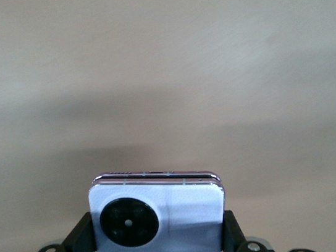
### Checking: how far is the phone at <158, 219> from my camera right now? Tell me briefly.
The scene depth at the phone at <158, 219> is 13.4 cm.

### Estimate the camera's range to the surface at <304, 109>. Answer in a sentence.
Looking through the camera, the surface at <304, 109> is about 27.4 cm away.

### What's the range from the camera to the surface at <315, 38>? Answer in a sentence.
Along the camera's viewing axis, the surface at <315, 38> is 26.0 cm out.

